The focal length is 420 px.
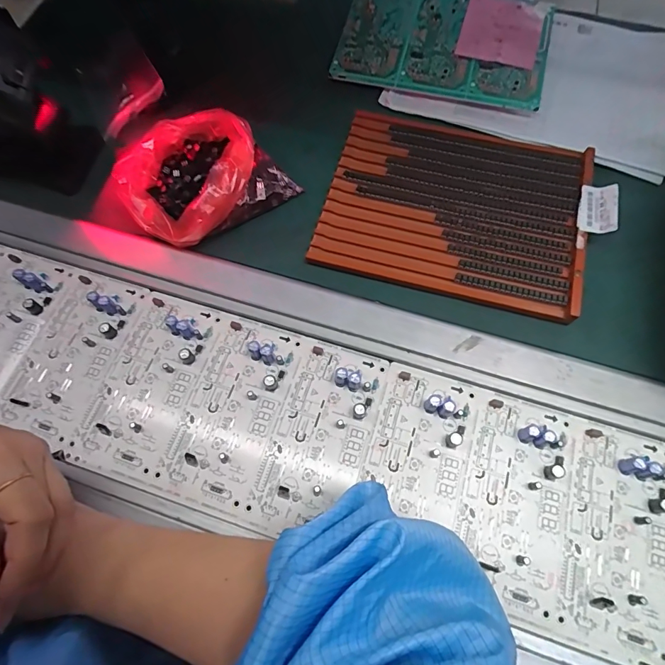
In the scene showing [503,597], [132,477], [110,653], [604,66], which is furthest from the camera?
[604,66]

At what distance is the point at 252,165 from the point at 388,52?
208mm

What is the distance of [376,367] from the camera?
14.06 inches

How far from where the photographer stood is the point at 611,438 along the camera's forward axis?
0.330 meters

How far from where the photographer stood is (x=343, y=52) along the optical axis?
0.448m

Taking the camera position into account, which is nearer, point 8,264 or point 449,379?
point 449,379

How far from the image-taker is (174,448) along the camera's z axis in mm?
331

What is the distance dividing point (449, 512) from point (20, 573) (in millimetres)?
266

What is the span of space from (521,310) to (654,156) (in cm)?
22.1

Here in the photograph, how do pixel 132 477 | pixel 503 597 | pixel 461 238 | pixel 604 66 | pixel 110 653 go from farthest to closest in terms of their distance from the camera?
pixel 604 66
pixel 461 238
pixel 132 477
pixel 503 597
pixel 110 653

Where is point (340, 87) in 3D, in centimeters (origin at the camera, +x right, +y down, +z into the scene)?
(0.9, -26.5, 45.3)

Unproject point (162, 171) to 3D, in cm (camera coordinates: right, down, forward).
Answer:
(-16.7, -15.9, 41.2)

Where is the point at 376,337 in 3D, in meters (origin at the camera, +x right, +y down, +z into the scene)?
(0.037, 0.004, 0.358)

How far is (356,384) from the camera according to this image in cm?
33.9

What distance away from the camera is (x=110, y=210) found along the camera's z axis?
39.8 cm

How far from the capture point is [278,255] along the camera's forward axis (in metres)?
0.390

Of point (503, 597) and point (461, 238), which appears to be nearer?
point (503, 597)

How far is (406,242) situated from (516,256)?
0.097 meters

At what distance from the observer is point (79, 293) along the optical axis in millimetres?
380

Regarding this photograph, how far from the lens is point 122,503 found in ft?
1.005

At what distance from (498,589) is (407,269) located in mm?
257

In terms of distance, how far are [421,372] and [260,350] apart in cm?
13.6

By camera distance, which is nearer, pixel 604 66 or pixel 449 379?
pixel 449 379
